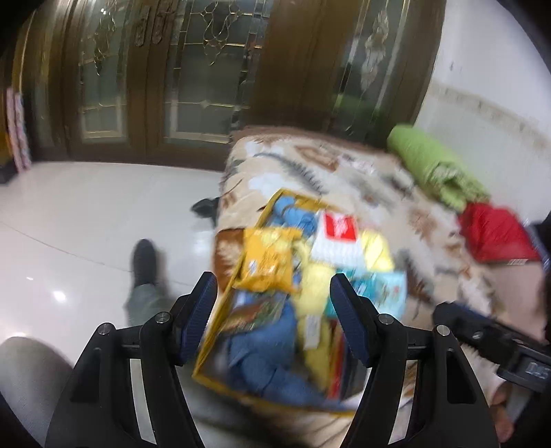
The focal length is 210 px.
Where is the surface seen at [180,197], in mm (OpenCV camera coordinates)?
(-467, -141, 1000)

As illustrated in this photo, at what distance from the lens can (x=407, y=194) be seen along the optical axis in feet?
1.95

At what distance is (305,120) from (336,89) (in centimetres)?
26.2

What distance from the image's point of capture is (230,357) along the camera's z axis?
0.16 metres

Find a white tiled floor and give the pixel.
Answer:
(69, 214)

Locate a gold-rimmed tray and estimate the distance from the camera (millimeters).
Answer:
(220, 358), 165 millimeters

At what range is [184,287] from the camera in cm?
66.9

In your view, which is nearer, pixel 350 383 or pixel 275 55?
pixel 350 383

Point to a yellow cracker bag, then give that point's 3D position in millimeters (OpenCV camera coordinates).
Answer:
(269, 258), at (-4, 33, 214)

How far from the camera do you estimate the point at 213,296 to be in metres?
0.11

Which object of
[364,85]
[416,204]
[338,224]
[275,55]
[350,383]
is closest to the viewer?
[350,383]

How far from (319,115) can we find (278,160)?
74.1cm

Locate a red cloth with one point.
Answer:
(492, 237)

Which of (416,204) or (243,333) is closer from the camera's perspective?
(243,333)

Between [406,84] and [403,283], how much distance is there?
1.32 metres

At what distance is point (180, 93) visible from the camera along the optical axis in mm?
942

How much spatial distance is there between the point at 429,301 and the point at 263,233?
0.33 meters

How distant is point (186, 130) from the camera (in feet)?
3.62

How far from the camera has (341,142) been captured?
2.575ft

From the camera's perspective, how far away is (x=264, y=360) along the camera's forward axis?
15.8 cm

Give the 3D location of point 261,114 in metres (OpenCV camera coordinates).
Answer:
(-0.066, -0.611, 1.051)

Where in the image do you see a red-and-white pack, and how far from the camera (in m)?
(339,236), 0.243 m
